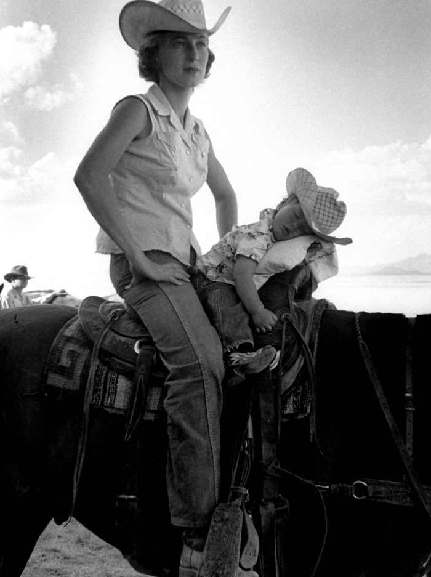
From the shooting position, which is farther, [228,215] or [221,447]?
[228,215]

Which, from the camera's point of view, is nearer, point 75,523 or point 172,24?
point 172,24

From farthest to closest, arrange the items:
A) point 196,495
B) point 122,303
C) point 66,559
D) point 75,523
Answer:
1. point 75,523
2. point 66,559
3. point 122,303
4. point 196,495

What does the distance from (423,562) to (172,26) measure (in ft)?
8.33

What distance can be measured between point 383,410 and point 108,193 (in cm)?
144

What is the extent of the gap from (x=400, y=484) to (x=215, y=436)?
2.43 feet

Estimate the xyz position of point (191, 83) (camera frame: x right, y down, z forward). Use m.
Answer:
(-0.11, -0.96, 2.72)

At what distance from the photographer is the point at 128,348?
101 inches

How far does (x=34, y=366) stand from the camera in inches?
105

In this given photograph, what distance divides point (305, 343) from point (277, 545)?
85cm

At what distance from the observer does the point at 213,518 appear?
2.29 metres

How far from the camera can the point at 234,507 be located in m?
2.29

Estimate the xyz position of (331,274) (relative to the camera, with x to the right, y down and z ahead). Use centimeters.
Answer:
(55, -6, 276)

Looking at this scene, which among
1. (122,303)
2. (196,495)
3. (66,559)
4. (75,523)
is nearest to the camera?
(196,495)

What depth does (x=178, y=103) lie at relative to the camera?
2.76m

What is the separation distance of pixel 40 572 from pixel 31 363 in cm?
306

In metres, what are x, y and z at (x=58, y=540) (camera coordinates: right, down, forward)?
(-1.50, 2.42, 5.62)

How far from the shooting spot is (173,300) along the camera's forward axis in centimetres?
249

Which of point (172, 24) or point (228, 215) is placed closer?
point (172, 24)

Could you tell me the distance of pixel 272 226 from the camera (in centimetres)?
264

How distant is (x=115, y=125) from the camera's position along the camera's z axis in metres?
2.50

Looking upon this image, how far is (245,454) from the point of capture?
2388 millimetres

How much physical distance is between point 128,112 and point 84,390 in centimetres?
123
